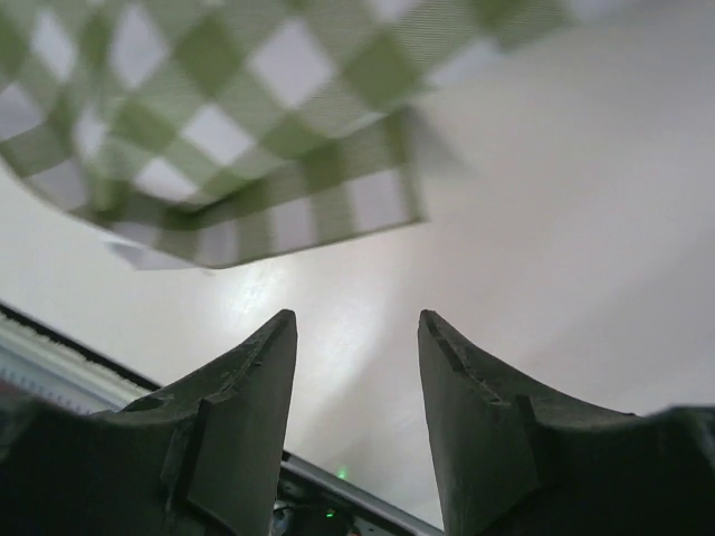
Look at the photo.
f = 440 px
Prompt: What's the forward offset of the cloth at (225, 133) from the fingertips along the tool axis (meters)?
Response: 0.087 m.

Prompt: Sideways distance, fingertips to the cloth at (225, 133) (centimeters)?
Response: 5.8 cm to the left.

